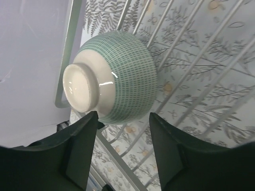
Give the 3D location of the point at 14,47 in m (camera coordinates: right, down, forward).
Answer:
(-0.184, -0.083, 0.260)

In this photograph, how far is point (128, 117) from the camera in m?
0.16

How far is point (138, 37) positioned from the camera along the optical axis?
0.21m

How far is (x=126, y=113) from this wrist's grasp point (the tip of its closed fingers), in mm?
7

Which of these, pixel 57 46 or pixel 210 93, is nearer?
pixel 210 93

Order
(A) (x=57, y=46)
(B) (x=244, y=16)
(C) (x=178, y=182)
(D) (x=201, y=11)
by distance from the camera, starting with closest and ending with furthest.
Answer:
(C) (x=178, y=182)
(B) (x=244, y=16)
(D) (x=201, y=11)
(A) (x=57, y=46)

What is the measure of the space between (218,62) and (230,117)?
0.06m

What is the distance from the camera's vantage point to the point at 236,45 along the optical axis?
144 millimetres

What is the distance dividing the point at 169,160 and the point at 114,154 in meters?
0.13

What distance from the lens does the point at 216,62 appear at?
158 millimetres

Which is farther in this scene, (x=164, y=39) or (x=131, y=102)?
(x=164, y=39)

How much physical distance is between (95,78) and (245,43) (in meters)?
0.14

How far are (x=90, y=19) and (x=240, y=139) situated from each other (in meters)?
0.27

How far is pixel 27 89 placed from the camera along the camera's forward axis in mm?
319

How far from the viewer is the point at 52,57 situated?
31.6cm

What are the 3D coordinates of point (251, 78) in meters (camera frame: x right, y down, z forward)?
(0.117, -0.017, 0.142)

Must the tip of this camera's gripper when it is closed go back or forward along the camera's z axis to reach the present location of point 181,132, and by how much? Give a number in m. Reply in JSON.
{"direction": "back", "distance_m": 0.055}

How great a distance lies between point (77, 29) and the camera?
0.30 meters

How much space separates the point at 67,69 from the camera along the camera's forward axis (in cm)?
15.2

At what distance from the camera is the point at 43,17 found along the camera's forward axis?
10.32 inches

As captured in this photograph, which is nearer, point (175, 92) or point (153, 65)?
point (153, 65)

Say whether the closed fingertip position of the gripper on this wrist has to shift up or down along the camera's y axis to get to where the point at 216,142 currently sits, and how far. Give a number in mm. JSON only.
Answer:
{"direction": "down", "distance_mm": 34}

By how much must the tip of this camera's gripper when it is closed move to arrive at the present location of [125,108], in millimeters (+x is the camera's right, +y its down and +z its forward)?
(2, -7, 1)

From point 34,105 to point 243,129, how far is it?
0.38 m

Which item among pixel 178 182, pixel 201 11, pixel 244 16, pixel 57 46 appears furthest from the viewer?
pixel 57 46

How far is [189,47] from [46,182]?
176 mm

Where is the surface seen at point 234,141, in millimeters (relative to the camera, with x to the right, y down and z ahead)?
(117, 47, 163)
